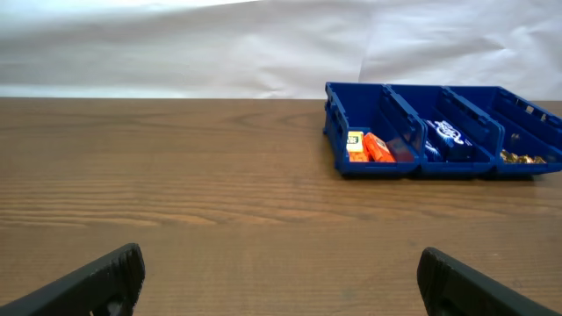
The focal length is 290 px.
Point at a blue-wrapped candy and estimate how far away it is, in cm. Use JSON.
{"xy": [455, 147], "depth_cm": 37.8}
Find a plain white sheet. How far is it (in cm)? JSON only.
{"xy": [104, 48], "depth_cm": 54.9}
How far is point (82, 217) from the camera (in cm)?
32.0
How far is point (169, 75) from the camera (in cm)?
58.1
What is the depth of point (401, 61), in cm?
57.3
